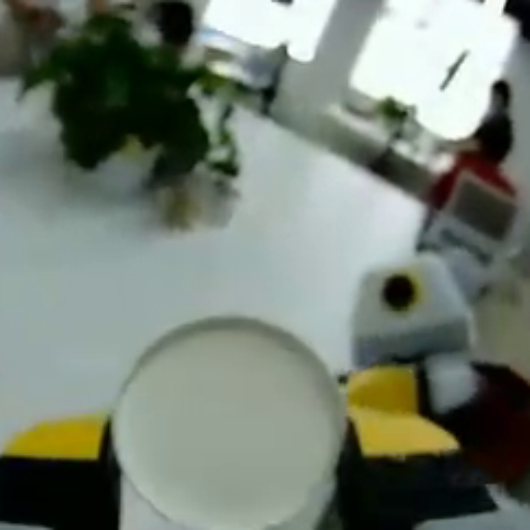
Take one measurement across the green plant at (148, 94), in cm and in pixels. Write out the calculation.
Actual size ≈ 21.5 cm
Opposite edges: (111, 157), (175, 50)
Size in the image = √((175 − 111)² + (157 − 50)²) = 125 px
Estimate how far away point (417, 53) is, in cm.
456.7
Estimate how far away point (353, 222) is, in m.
1.237
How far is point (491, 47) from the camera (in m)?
4.169
